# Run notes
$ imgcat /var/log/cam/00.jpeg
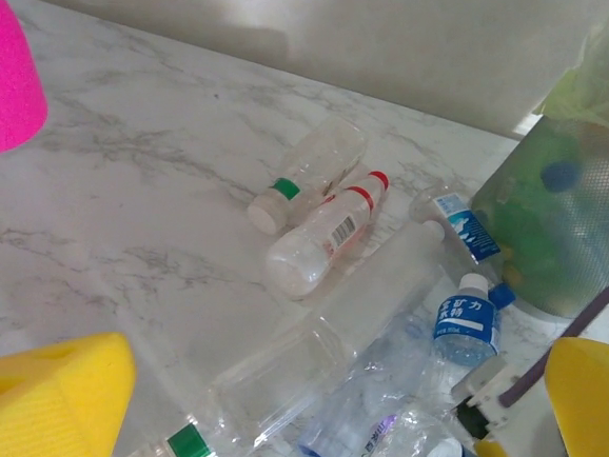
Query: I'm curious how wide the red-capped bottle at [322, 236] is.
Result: Approximately 2.2 inches.
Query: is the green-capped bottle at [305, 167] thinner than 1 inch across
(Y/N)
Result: N.
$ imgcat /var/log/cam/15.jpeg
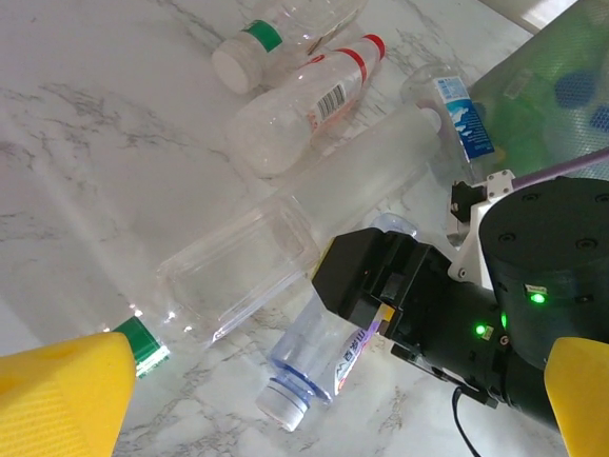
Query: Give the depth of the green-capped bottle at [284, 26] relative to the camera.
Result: Approximately 13.2 inches.
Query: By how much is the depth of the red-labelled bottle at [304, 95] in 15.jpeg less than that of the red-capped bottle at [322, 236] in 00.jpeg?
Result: 2.9 inches.
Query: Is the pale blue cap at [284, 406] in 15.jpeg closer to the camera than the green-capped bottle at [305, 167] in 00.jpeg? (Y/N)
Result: Y.
